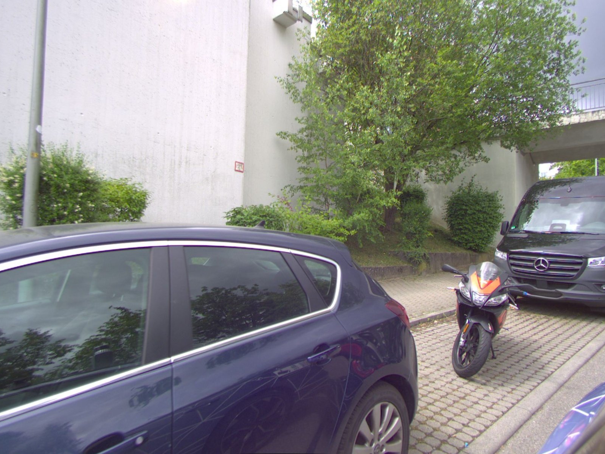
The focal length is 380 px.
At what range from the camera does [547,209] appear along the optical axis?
8620mm

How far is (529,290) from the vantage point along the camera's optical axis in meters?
6.81

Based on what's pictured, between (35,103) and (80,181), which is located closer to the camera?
(35,103)

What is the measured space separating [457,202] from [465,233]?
4.02ft

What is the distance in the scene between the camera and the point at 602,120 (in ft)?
49.2

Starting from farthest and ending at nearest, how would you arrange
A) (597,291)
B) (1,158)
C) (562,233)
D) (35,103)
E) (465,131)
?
(465,131)
(562,233)
(597,291)
(1,158)
(35,103)

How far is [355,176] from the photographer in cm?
1015

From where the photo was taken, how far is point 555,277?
6.55 meters

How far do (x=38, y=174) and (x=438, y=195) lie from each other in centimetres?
1742

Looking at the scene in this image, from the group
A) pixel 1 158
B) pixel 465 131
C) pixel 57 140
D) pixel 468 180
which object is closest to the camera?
pixel 1 158

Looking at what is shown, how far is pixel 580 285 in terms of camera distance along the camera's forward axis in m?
6.35

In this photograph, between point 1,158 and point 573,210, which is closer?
point 1,158

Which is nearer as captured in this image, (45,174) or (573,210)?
(45,174)

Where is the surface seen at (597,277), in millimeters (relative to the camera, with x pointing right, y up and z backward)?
(4669, -764, -6230)

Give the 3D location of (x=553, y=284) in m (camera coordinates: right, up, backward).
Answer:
(4.15, -0.92, -6.48)

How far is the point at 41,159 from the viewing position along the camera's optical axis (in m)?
4.11

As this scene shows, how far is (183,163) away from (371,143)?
5719 millimetres

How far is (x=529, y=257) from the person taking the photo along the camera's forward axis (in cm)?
697

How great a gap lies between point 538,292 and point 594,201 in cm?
290

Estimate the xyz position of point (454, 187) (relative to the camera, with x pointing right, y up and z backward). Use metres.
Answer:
(7.17, 1.83, -18.18)

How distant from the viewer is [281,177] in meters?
11.3

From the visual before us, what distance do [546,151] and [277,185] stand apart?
49.0ft

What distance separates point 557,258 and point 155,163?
721cm
